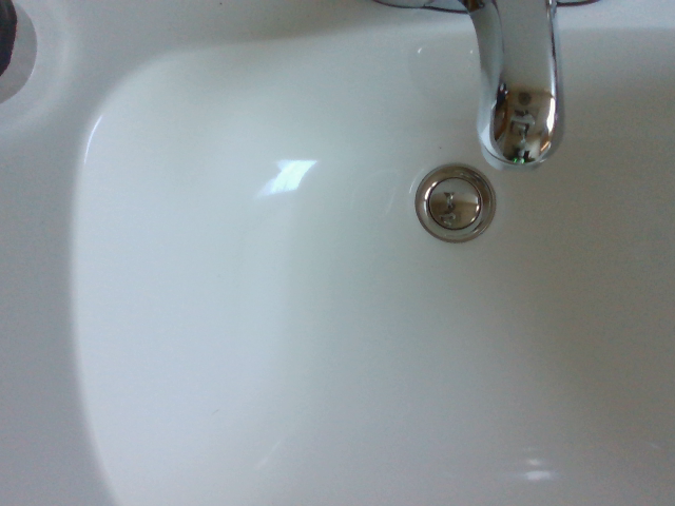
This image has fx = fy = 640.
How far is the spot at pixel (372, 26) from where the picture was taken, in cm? 30.9 centimeters.
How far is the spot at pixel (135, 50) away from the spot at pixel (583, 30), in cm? 21.6 centimeters.
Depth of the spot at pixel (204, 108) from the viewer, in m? 0.310 meters.
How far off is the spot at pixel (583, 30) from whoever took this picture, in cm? 31.1 centimeters.
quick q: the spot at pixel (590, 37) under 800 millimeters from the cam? Yep.
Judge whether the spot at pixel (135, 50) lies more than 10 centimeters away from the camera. Yep.
